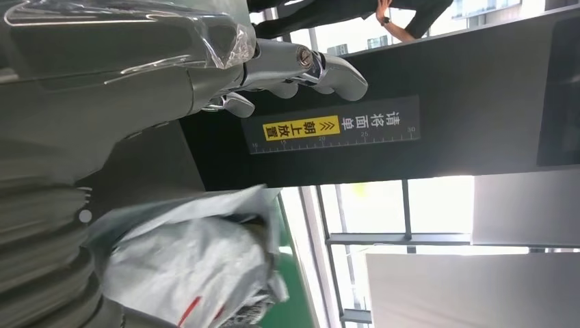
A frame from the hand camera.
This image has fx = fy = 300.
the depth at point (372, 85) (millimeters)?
Approximately 287 millimeters.
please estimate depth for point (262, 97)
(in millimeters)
Approximately 333 millimeters.
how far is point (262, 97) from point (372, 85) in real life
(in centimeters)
Approximately 12.0 centimeters.
